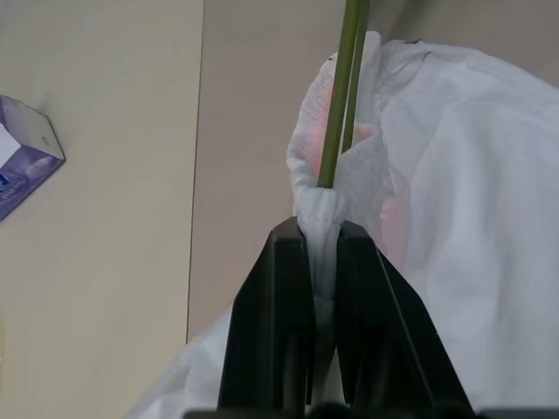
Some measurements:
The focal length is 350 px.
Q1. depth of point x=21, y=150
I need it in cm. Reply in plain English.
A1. Point x=21, y=150 is at a depth of 35.2 centimeters.

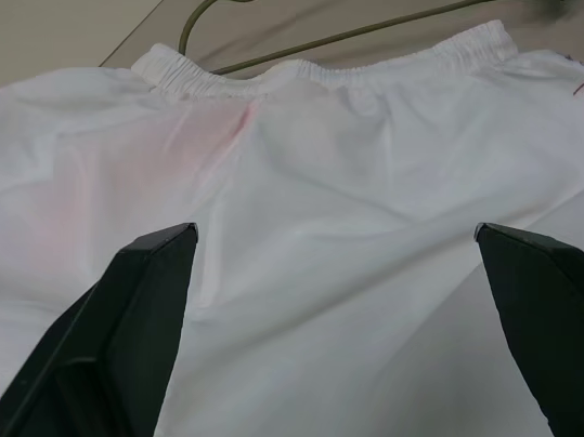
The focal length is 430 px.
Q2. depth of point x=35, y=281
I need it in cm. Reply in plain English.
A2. Point x=35, y=281 is at a depth of 19.6 centimeters.

